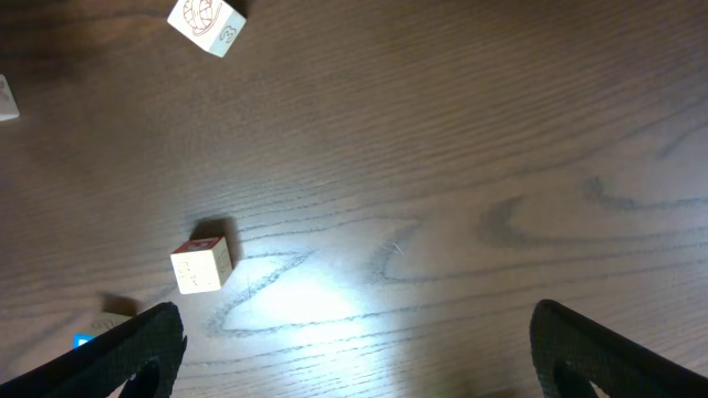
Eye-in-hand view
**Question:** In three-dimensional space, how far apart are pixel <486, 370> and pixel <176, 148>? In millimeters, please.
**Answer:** I'd say 302 mm.

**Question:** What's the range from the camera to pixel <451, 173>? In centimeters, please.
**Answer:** About 26.2 cm.

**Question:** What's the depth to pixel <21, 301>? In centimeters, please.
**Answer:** Roughly 28.7 cm from the viewpoint.

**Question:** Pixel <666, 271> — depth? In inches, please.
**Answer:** 10.9 in from the camera.

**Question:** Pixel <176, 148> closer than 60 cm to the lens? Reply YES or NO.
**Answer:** YES

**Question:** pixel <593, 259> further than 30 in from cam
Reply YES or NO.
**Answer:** NO

